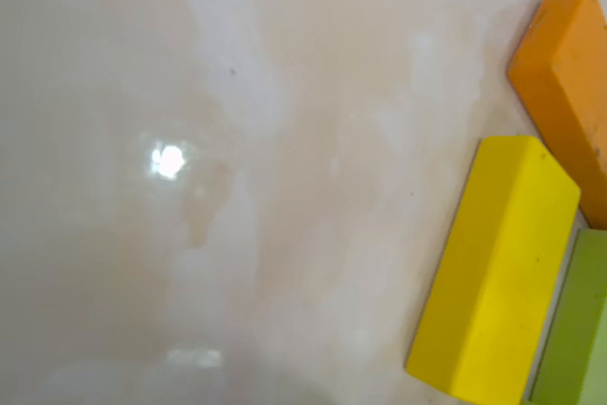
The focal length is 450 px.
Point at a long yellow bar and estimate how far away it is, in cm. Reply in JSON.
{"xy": [495, 267], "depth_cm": 10.2}
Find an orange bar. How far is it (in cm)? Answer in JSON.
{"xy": [585, 115], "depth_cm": 12.2}
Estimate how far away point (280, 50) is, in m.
0.080
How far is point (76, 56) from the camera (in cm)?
6.2
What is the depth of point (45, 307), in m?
0.062
